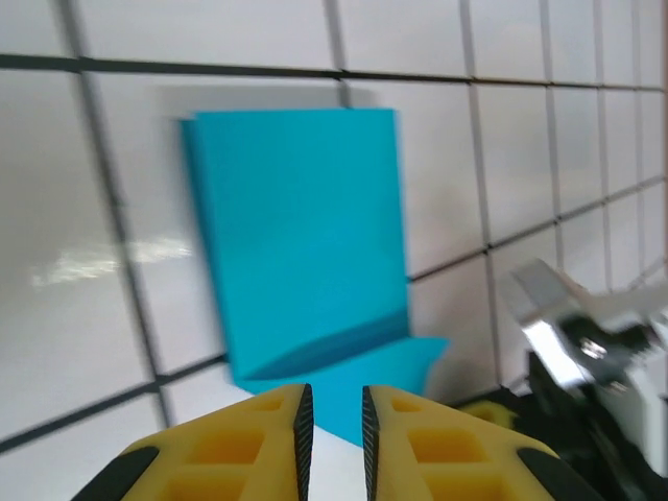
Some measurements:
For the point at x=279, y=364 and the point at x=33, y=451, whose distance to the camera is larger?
The point at x=279, y=364 is further.
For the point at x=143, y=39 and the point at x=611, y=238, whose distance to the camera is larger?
The point at x=611, y=238 is further.
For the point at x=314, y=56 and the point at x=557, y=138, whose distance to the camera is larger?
The point at x=557, y=138 is further.
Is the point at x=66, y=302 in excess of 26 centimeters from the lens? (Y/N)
N
